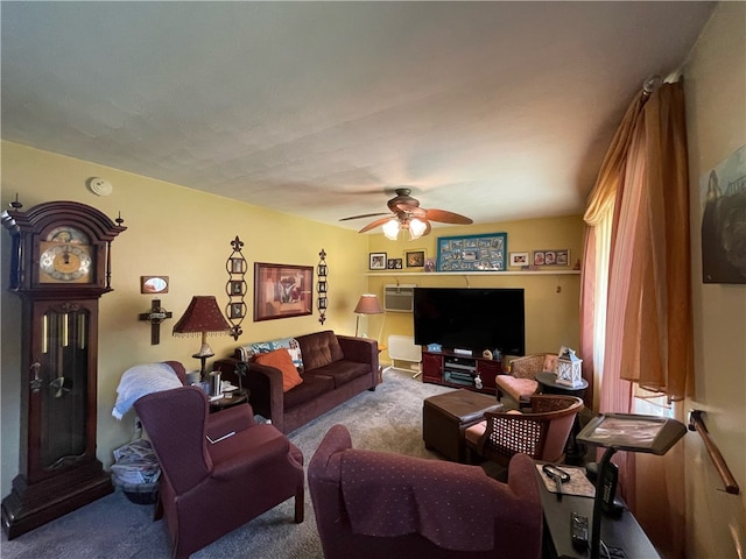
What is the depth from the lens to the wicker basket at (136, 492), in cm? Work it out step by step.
Edge pixels: (114, 483), (158, 486)
Physical size across the line of sight ≈ 30.1 cm
Size in pixels = √((158 - 114)² + (486 - 483)²) = 44 px
Focal length ≈ 300 px
Depth = focal length · physical size / size in pixels = 300 · 30.1 / 44 = 205.2 cm
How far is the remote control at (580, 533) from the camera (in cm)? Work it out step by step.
Edge pixels: (578, 514), (578, 552)
Physical size across the line of sight ≈ 15.2 cm
Size in pixels = 552 - 514 = 38 px
Depth = focal length · physical size / size in pixels = 300 · 15.2 / 38 = 120.0 cm
